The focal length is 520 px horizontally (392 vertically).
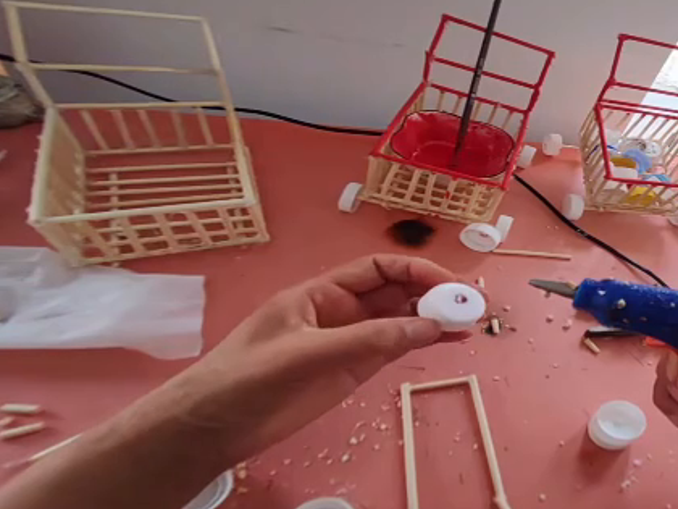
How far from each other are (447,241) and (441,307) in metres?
0.189

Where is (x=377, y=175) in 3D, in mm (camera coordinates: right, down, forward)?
(26, -79, 421)

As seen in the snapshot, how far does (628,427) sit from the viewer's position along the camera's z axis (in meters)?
0.292

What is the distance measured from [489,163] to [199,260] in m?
0.227

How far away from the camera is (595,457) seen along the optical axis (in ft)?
0.971

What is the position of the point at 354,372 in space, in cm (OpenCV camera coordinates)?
(0.8, 7.7, 28.7)

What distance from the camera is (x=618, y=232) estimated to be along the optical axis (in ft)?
1.427

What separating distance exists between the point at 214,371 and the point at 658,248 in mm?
365

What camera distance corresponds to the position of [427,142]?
45.3 centimetres

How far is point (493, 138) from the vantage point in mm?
439

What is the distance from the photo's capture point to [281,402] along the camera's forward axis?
0.850 feet

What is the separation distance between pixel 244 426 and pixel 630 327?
6.66 inches

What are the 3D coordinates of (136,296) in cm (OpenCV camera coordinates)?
(-10.4, 3.1, 38.9)

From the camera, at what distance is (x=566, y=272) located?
0.402 metres

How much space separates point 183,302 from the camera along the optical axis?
386mm

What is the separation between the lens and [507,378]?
1.122ft
